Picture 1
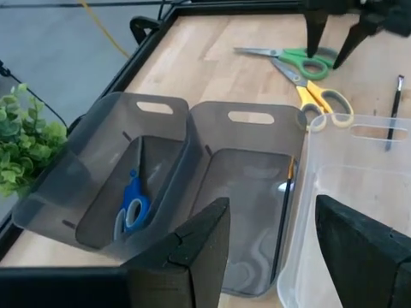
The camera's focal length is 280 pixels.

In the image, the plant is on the left.
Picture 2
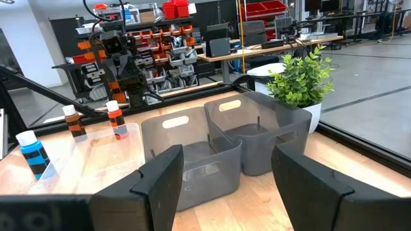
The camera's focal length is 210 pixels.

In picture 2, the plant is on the right.
